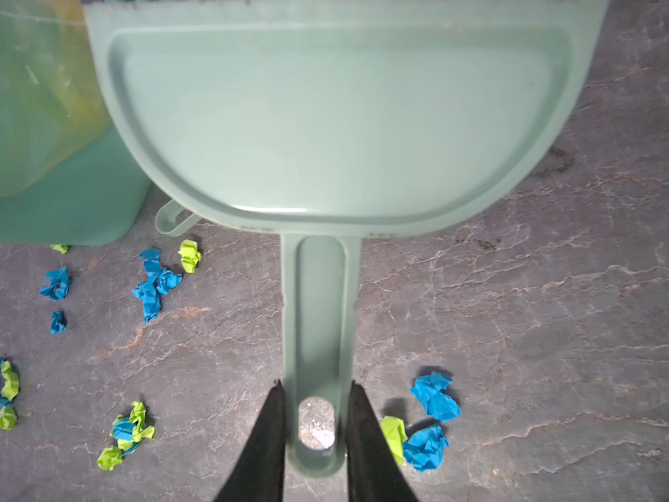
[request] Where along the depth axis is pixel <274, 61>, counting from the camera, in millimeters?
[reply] About 61 millimeters from the camera.
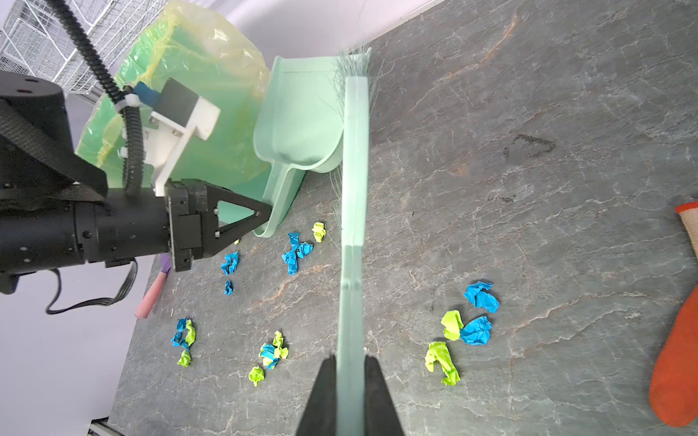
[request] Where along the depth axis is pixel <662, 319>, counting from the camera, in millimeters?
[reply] About 219 millimeters from the camera.
